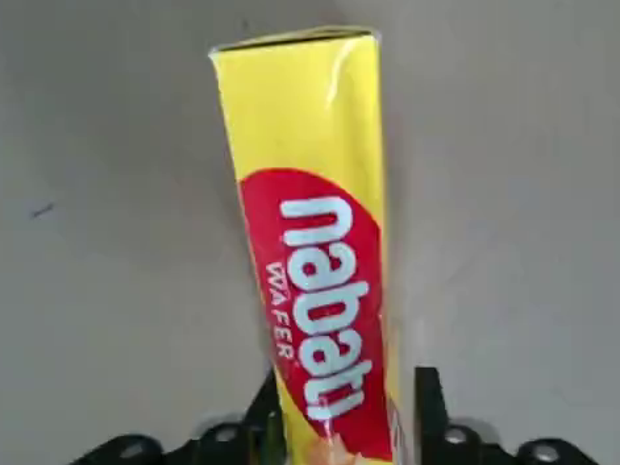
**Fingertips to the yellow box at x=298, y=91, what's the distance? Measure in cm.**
9.3 cm

